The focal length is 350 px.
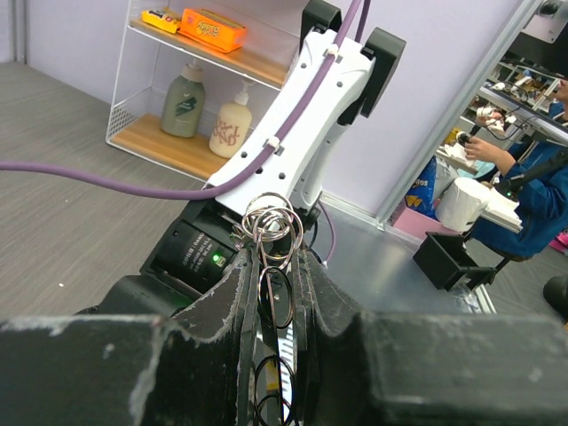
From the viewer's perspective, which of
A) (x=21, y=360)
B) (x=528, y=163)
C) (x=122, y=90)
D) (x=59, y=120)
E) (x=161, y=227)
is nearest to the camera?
(x=21, y=360)

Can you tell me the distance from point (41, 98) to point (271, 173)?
76.1 cm

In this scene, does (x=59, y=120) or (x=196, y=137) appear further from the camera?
(x=196, y=137)

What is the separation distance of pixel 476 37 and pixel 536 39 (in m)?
0.199

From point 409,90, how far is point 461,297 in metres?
0.486

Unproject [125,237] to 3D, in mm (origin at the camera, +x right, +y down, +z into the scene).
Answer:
(-249, 35, 544)

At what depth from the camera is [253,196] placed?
0.838 feet

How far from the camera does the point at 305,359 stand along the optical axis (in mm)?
82

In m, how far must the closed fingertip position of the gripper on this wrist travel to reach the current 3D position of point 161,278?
0.133

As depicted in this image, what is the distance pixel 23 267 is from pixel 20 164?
0.242 m

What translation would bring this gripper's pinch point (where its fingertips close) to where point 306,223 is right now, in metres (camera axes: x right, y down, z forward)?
(0.040, -0.004, 0.434)

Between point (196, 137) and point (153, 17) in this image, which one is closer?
point (153, 17)

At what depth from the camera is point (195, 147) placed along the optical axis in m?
0.832

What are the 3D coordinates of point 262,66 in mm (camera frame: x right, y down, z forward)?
(-46, -302, 706)

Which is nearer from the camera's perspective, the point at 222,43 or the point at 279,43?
the point at 222,43

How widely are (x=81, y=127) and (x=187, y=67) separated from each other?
0.856 ft

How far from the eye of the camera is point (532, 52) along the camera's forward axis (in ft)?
2.612

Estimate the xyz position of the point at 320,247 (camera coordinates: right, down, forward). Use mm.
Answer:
(76, 68, 737)

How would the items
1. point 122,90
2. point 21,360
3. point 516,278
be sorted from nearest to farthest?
1. point 21,360
2. point 122,90
3. point 516,278

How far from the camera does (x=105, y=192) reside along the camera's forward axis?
0.604 meters

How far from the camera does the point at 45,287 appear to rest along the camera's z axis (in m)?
0.428

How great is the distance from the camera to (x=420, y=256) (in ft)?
2.710

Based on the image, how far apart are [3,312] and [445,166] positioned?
909 millimetres

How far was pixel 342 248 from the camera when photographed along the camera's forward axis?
2.508 feet

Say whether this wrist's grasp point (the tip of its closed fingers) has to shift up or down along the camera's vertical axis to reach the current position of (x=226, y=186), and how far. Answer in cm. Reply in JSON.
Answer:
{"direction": "up", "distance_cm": 3.9}

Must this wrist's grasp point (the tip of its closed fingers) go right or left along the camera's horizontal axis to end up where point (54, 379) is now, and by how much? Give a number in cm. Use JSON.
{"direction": "left", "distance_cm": 1.7}

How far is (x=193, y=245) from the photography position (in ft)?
0.809
